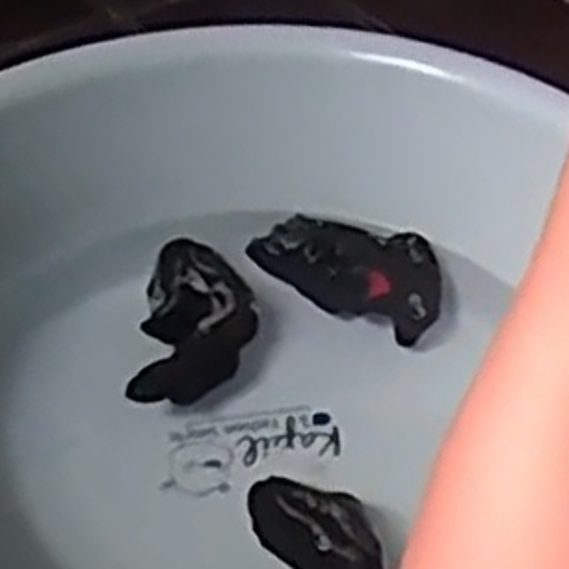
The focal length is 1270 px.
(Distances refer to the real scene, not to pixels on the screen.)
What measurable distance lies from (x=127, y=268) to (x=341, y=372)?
128 mm

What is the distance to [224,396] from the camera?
0.619 m

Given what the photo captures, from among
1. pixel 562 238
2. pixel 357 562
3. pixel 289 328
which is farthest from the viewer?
pixel 289 328

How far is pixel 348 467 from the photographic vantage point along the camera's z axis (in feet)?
1.942

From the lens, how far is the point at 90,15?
96.6 centimetres

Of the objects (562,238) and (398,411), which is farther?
(398,411)

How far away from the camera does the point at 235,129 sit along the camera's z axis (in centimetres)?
66.8

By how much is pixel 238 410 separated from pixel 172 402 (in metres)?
0.033

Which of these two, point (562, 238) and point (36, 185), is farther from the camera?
point (36, 185)

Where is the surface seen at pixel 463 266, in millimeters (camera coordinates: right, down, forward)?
(95, -9, 667)

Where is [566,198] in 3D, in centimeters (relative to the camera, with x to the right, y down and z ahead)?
(6.8, -2.1, 30.2)

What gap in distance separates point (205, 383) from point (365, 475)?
0.297 ft

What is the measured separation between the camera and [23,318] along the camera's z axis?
63.7cm

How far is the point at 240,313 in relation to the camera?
0.636 metres

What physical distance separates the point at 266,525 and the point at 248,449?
65 mm

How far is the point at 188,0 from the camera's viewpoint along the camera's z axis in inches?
39.55

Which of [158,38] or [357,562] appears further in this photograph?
[158,38]

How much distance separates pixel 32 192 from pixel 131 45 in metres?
0.088

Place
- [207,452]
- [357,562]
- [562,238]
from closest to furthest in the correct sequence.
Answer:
[562,238]
[357,562]
[207,452]

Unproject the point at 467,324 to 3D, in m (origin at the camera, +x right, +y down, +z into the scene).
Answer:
(0.094, 0.021, 0.646)

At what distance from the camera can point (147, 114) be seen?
0.651m

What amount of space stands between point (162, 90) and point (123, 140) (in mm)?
32

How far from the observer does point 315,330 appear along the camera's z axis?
26.04 inches
